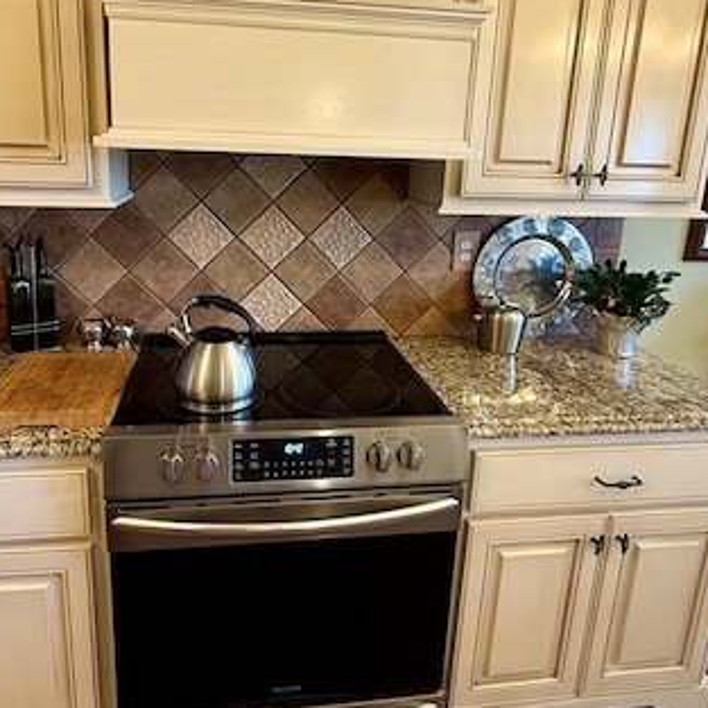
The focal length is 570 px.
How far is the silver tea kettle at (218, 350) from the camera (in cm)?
131.0
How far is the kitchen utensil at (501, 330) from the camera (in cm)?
174.8
